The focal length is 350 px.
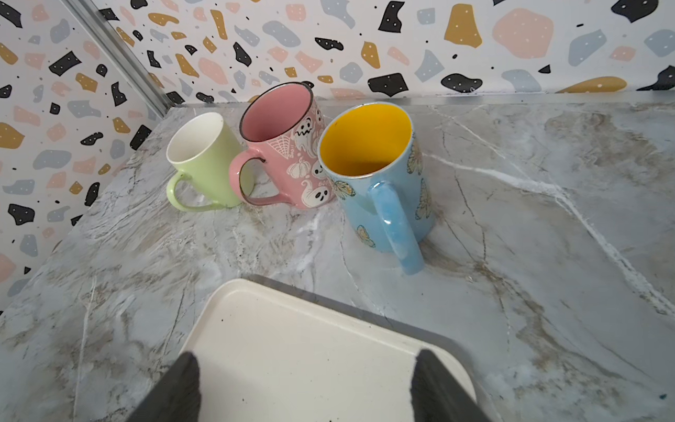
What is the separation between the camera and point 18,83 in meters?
0.54

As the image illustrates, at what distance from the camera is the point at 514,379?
279mm

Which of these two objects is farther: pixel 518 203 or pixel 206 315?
pixel 206 315

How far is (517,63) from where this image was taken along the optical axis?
42.1cm

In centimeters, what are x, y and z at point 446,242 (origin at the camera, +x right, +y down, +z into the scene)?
(10.1, 2.6, 35.1)

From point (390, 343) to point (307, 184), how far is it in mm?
169

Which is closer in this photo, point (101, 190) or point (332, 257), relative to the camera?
point (332, 257)

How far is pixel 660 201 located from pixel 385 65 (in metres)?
0.32

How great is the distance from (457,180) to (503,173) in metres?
0.04

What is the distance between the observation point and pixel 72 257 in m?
0.54

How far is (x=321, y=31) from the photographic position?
1.562ft

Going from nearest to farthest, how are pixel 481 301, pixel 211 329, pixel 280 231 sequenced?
pixel 481 301 → pixel 211 329 → pixel 280 231

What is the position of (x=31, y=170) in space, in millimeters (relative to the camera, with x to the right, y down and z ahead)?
(-544, -66, 575)

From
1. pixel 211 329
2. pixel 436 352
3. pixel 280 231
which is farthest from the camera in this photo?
pixel 280 231

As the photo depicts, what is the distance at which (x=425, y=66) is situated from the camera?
1.528 ft

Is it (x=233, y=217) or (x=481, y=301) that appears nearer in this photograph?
(x=481, y=301)

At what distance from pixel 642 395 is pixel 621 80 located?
301 millimetres

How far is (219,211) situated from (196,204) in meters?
0.05

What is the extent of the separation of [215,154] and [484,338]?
12.52 inches

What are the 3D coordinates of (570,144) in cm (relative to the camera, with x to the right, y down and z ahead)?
(22.7, -6.4, 36.5)

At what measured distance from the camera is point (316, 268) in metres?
0.38

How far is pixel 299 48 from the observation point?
514 mm

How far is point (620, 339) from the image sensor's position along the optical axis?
273 mm
